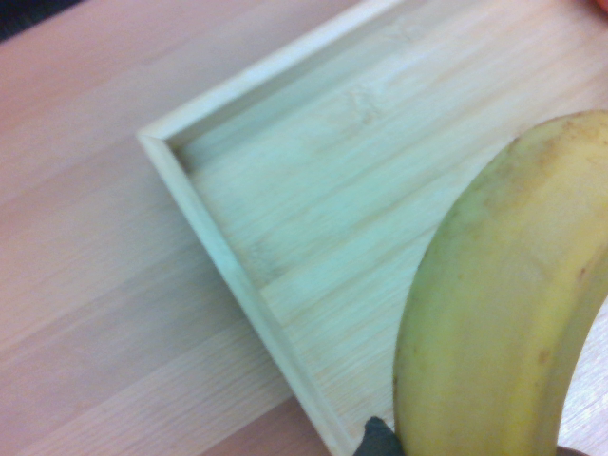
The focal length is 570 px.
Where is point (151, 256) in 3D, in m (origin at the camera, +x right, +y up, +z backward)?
(-0.069, -0.015, -0.259)

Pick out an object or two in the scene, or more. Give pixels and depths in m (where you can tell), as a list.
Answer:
- tray (205, 223): 0.243 m
- banana (493, 305)
- reddish table (85, 284): 0.256 m

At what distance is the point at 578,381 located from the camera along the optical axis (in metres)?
0.27

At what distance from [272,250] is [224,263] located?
2.7cm

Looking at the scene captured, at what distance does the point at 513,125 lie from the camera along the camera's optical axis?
277mm

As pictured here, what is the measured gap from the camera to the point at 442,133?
0.27 metres

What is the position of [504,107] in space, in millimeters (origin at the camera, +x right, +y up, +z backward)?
(95, 55, -278)

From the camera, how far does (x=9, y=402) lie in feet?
0.82

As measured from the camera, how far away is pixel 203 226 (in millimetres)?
242

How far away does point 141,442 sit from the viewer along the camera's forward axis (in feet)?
0.83

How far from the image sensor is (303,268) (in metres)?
0.26

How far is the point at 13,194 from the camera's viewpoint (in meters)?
0.25

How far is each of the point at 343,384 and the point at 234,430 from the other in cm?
5.3

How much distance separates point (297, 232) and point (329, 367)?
0.06 m

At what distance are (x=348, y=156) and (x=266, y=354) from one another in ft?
0.32
